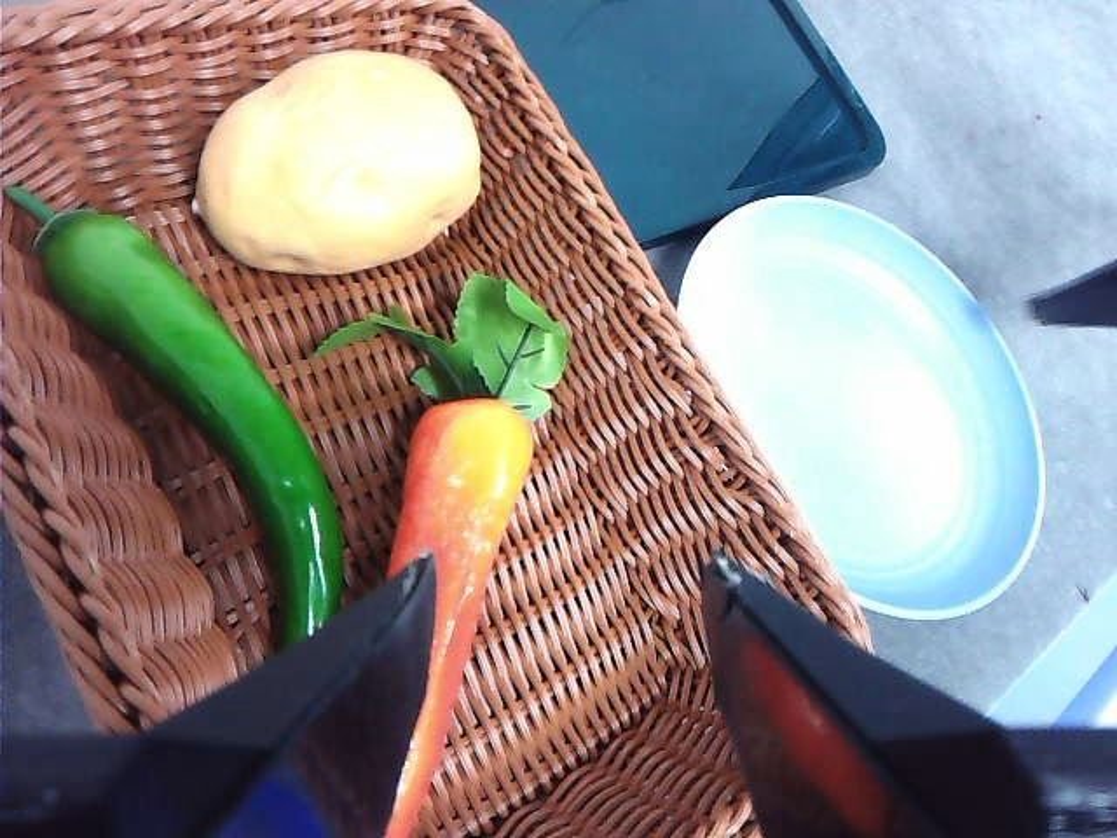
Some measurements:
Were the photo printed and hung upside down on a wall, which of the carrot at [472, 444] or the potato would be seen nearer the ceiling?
the carrot
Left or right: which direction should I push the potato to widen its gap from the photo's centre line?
left
